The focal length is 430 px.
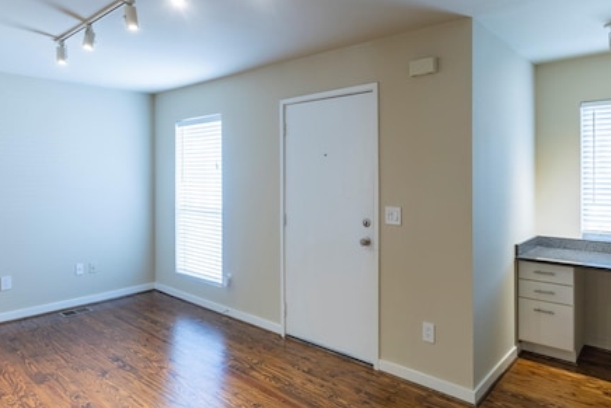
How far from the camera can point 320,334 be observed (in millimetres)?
3655

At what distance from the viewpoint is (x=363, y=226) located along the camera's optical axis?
329 centimetres

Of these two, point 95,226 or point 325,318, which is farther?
point 95,226

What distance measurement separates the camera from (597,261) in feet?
10.6

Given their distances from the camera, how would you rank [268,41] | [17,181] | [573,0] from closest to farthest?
[573,0], [268,41], [17,181]

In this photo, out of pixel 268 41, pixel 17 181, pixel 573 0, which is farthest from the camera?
pixel 17 181

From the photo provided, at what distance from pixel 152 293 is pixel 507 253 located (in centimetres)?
406

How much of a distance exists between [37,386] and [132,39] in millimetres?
2541

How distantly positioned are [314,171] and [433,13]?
1.53m

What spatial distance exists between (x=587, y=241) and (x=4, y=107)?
5528mm

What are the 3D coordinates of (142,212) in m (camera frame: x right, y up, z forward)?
(-2.04, -0.10, 5.34)

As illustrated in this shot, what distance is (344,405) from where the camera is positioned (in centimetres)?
275

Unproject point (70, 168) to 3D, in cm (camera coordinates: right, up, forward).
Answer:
(-257, 39, 466)

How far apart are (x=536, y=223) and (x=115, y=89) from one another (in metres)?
4.69

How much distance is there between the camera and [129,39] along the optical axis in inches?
123

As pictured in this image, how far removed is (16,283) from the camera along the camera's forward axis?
4338mm

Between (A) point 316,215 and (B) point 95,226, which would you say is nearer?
(A) point 316,215

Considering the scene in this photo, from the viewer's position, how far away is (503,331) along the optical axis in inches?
128

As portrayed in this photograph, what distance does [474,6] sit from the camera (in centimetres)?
249

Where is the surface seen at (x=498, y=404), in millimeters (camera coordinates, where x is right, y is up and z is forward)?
(1228, -1274, 2788)

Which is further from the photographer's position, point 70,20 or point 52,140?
point 52,140

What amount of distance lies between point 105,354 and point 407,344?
7.88ft

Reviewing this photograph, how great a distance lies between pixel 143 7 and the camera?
2519 millimetres
